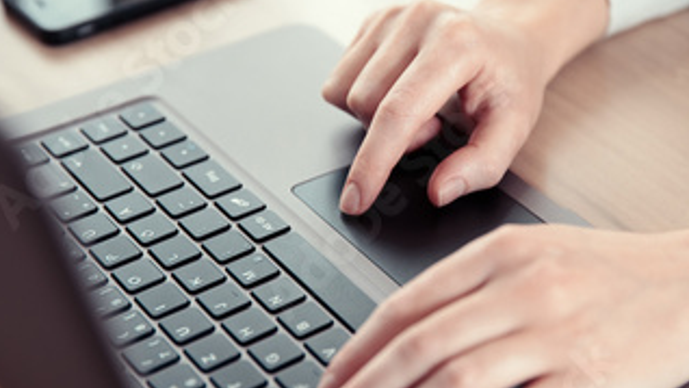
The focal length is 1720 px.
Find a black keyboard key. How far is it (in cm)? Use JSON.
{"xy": [321, 278], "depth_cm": 62.4}
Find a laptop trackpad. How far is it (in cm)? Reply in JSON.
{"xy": [410, 217], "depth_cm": 65.9}
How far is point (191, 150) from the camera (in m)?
0.681
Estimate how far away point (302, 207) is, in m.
0.660
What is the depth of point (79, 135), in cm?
68.2
